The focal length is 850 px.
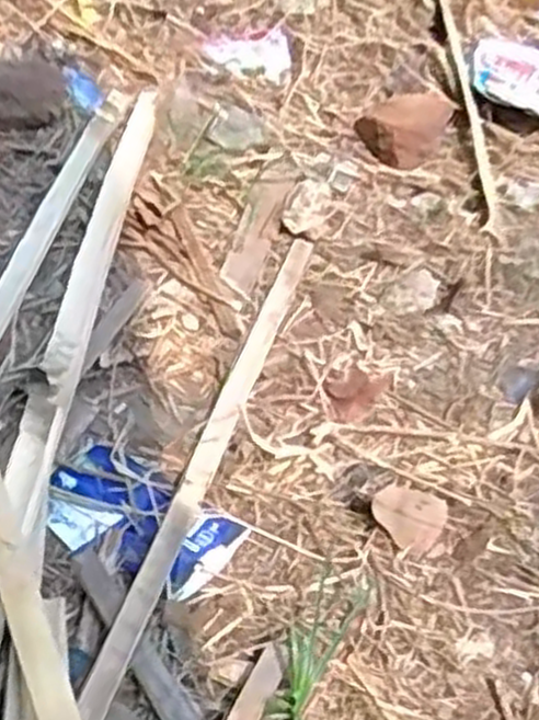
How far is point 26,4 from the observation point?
878mm

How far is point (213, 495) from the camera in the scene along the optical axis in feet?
1.956

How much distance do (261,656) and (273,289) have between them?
1.118ft

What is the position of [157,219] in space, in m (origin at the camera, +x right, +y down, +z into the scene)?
(-0.100, -0.118, 0.769)

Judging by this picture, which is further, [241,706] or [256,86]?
[256,86]

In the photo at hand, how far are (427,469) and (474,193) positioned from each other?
0.319 metres

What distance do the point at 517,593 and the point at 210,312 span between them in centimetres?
31.6

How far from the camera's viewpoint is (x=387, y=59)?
966 mm

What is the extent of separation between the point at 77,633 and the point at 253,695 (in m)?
0.117

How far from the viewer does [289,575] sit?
56.0 cm

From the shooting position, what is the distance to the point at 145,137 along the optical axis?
837 millimetres

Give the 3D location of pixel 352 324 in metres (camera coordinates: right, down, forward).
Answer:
(0.064, -0.024, 0.728)

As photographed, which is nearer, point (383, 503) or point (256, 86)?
point (383, 503)

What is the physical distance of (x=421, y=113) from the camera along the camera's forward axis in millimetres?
916

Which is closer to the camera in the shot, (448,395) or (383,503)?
(383,503)

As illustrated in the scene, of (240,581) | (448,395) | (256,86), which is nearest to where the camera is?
(240,581)

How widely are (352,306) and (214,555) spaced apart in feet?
0.890

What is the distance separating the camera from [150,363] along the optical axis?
0.670 m

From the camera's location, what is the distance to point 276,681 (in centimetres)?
49.1

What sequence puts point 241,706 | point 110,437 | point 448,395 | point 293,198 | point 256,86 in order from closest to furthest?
point 241,706, point 110,437, point 448,395, point 293,198, point 256,86

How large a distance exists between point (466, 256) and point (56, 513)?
1.387 ft

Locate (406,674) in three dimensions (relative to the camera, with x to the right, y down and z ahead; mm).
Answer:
(86, 195, 518)

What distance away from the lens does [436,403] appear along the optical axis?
2.244 feet
